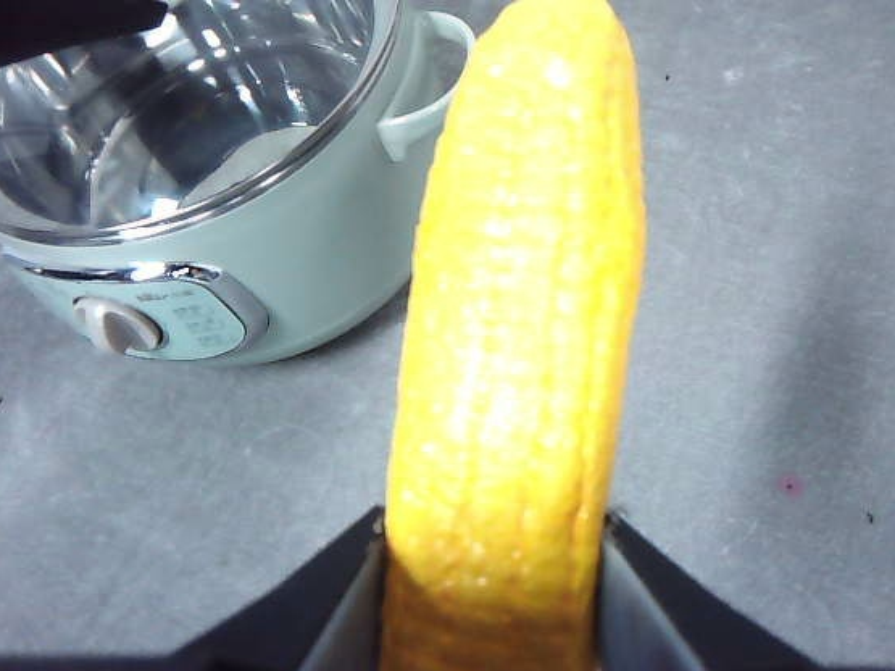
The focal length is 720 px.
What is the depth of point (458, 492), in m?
0.104
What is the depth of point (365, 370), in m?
0.413
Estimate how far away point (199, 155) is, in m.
0.451
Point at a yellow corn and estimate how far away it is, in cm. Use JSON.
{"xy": [529, 233], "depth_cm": 10.5}
